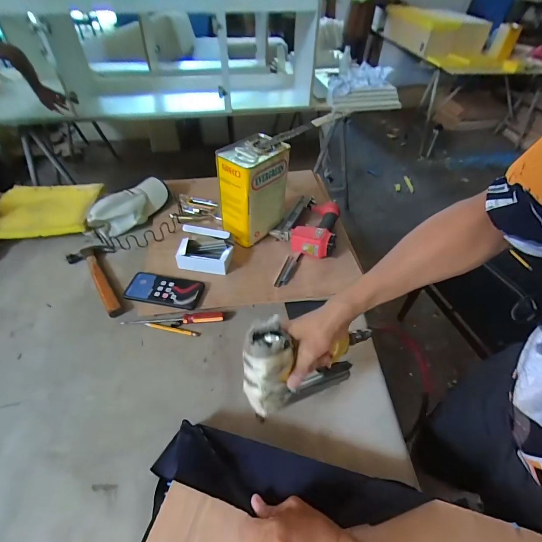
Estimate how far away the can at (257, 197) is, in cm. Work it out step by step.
Opposite edges: (252, 135), (252, 245)
Real size across the line of sight ≈ 28.1 cm
Size in pixels = 245 - 135 = 110 px
Focal length ≈ 320 px
Depth = focal length · real size / size in pixels = 320 · 28.1 / 110 = 81.7 cm
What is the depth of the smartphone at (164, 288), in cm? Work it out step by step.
Opposite edges: (128, 284), (202, 297)
Real size across the line of sight ≈ 16.7 cm
Size in pixels = √((202 - 128)² + (297 - 284)²) = 75 px
Depth = focal length · real size / size in pixels = 320 · 16.7 / 75 = 71.3 cm
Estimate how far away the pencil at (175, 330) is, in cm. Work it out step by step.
Opposite edges: (145, 324), (200, 335)
Real size across the line of sight ≈ 11.8 cm
Size in pixels = √((200 - 145)² + (335 - 324)²) = 56 px
Depth = focal length · real size / size in pixels = 320 · 11.8 / 56 = 67.4 cm
